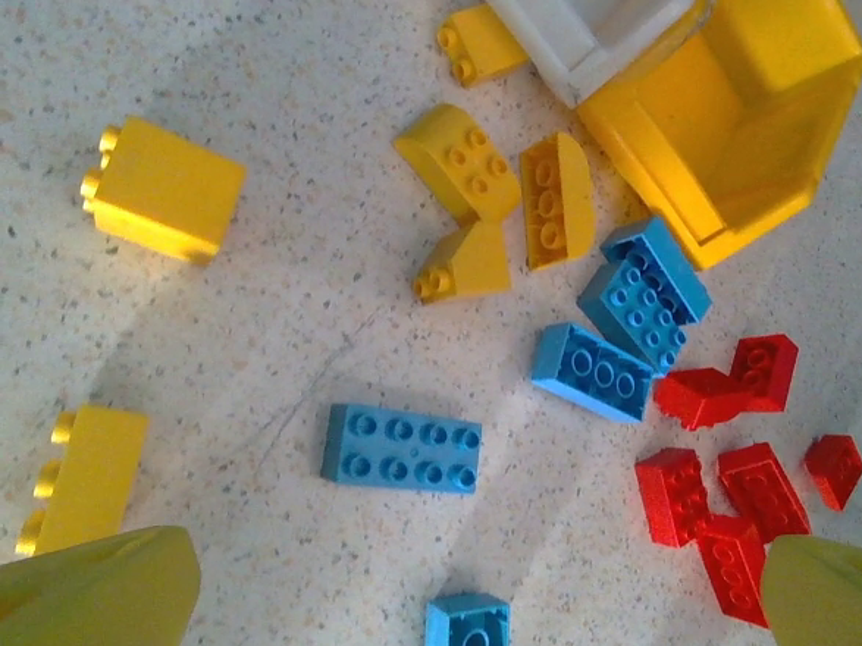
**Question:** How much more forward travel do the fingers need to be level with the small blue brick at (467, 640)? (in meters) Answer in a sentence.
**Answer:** The gripper's remaining advance to be level with the small blue brick at (467, 640) is 0.092 meters.

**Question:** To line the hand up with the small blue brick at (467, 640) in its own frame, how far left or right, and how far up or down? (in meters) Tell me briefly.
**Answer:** The gripper should go 0.004 meters left and 0.146 meters down.

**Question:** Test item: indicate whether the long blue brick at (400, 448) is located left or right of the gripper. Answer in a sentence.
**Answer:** To bring the tool in line with the long blue brick at (400, 448), nudge it left.

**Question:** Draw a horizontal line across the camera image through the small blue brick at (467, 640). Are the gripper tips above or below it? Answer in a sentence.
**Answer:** In the camera image, the gripper tips are above the small blue brick at (467, 640).

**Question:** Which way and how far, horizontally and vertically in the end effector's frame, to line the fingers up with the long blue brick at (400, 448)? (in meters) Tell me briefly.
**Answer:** Shift 0.032 meters left and 0.068 meters down.

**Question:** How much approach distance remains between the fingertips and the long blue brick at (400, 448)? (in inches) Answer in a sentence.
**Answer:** Along the tool axis, the long blue brick at (400, 448) sits beyond the tool tip by 4.8 inches.

